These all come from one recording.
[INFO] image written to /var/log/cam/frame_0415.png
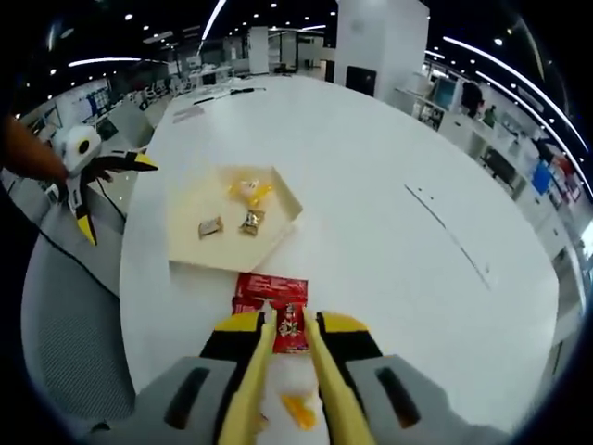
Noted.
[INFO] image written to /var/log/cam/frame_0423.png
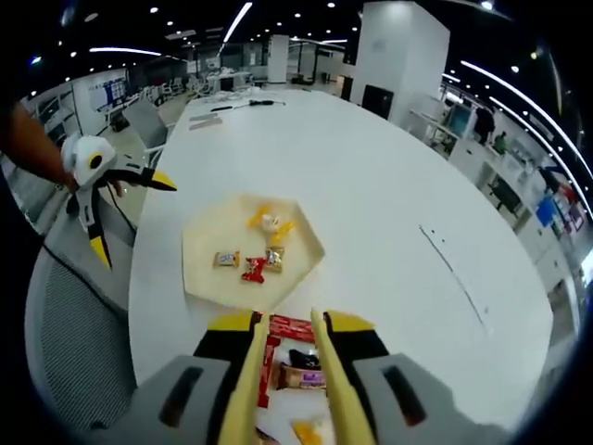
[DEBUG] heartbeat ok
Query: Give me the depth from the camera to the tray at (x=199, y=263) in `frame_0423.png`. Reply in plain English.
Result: Looks like 26.9 cm.
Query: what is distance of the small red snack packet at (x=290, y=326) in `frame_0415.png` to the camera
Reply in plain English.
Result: Close to 12.0 cm.
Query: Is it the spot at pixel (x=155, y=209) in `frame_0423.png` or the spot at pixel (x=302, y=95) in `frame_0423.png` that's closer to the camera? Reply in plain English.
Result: Going with the spot at pixel (x=155, y=209) in `frame_0423.png`.
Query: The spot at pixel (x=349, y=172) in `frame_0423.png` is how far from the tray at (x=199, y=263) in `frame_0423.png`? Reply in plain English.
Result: 41.2 cm
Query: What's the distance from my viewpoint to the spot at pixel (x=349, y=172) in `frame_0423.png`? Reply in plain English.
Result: Around 48.3 cm.
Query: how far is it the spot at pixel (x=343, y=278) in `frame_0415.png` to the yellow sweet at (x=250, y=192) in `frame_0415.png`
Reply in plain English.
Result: Straight line: 18.8 cm.
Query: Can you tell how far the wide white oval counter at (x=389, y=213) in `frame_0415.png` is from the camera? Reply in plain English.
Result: Its depth is about 31.3 cm.
